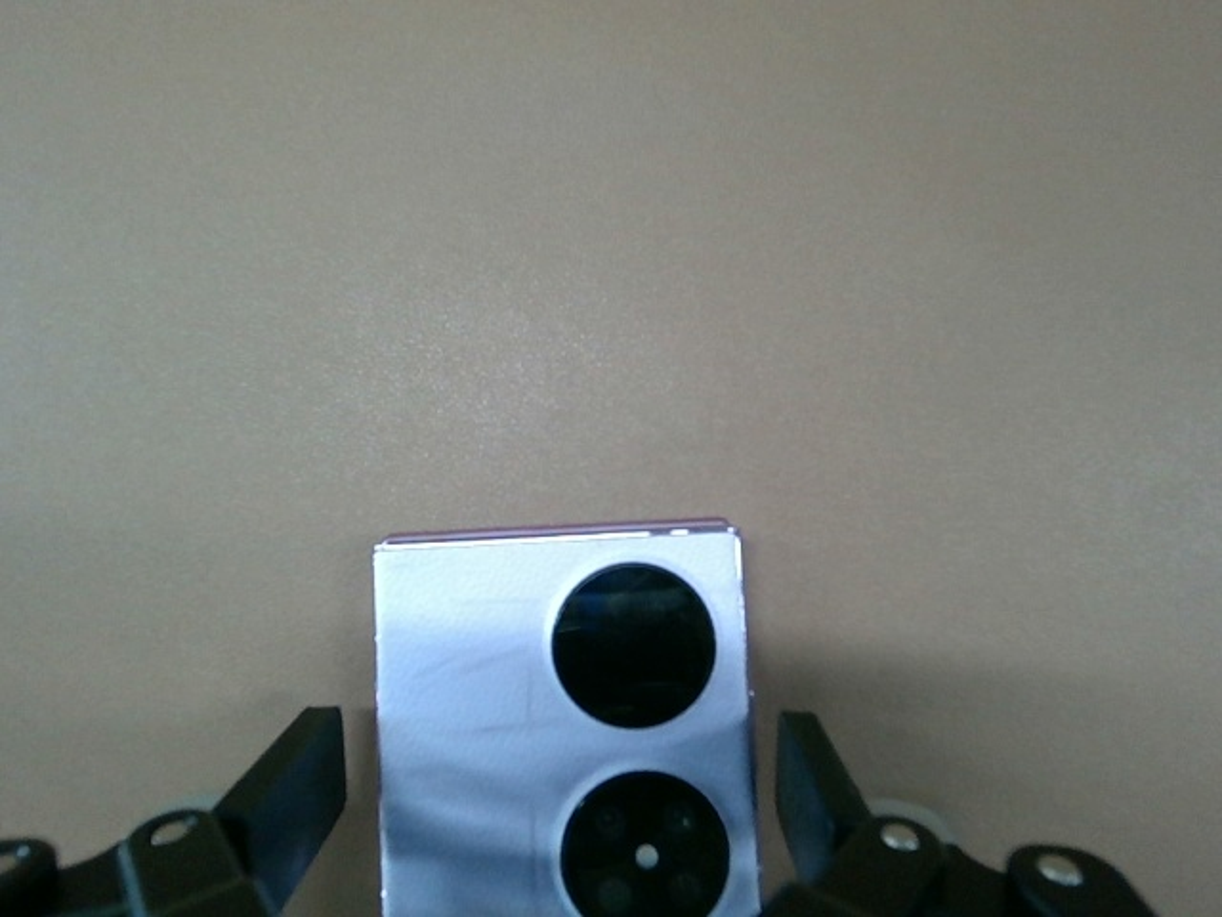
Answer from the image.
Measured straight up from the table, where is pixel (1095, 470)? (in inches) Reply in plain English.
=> Its height is 0.0 inches.
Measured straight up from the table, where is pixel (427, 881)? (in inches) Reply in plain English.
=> Its height is 0.6 inches.
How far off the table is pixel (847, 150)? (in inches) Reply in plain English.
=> Its height is 0.0 inches.
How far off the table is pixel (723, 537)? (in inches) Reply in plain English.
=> It's 0.6 inches up.
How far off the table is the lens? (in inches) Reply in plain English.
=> The camera is at 6.6 inches.
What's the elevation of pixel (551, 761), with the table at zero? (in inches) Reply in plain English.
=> Its height is 0.7 inches.
